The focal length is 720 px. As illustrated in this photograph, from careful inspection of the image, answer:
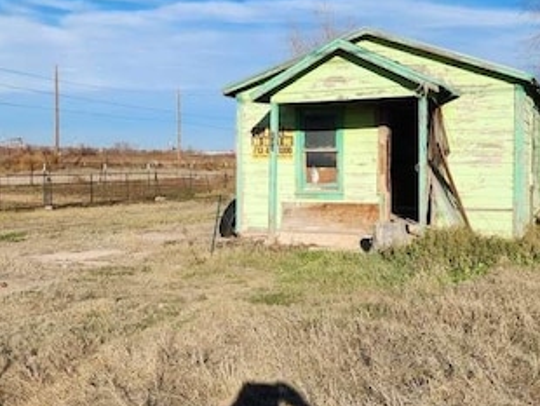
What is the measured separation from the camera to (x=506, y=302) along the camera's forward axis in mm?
7004

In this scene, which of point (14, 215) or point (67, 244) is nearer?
point (67, 244)

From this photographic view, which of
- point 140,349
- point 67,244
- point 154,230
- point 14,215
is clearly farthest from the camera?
point 14,215

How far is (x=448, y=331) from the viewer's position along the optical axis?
603cm

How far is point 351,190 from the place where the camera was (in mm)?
13392

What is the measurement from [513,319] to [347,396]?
92.7 inches

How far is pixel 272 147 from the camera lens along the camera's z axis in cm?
1313

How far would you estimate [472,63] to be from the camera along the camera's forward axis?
12.5m

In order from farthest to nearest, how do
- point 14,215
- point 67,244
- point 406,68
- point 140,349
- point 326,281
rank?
point 14,215, point 67,244, point 406,68, point 326,281, point 140,349

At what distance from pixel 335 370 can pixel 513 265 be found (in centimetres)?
517

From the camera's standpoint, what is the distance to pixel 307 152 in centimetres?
1379

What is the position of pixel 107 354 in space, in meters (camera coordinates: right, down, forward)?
(-1.36, 1.27, 6.19)

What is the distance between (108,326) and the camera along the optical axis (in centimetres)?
732

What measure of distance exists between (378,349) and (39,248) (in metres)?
9.96

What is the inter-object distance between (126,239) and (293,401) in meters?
11.2

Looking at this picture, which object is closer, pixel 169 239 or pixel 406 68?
pixel 406 68

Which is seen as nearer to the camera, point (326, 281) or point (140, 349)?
point (140, 349)

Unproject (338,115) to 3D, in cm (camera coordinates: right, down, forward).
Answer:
(131, -165, 1354)

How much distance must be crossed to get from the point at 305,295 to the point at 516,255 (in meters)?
3.58

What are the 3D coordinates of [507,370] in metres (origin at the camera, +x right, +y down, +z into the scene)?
(1.68, 1.18, 4.99)

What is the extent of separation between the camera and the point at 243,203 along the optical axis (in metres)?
14.6

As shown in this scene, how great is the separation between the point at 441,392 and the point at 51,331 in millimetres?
4075

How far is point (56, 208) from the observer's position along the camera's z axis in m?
25.3
